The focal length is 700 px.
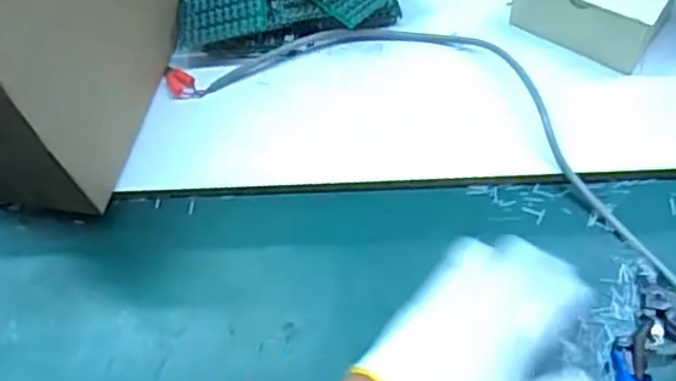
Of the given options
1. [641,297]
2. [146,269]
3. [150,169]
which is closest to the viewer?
[641,297]

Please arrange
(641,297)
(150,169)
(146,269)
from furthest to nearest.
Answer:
(150,169) > (146,269) > (641,297)

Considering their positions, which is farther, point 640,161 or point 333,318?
point 640,161

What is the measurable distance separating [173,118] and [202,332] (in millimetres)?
199

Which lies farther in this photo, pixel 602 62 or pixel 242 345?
pixel 602 62

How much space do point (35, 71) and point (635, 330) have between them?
17.81 inches

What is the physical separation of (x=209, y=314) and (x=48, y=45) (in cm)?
22.7

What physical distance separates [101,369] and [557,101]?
44.4cm

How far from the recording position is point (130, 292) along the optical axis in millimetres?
564

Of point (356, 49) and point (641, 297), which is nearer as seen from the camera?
point (641, 297)

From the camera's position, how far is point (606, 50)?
23.32 inches

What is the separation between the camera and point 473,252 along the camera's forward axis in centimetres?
54.5

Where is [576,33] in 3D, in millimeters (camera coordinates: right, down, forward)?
(206, -136, 596)

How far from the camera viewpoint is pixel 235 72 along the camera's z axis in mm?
639

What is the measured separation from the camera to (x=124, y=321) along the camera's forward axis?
1.811 feet

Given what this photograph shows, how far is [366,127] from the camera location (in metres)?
0.663

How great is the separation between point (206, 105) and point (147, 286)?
17.3cm

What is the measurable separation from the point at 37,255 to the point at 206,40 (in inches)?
9.29

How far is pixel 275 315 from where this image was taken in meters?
0.542

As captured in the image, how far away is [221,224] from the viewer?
0.582m

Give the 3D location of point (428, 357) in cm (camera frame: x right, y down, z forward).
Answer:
(6.2, 11.3, 48.4)

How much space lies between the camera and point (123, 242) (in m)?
0.584

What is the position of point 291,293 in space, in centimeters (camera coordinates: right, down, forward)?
(-3.5, 7.9, 54.7)
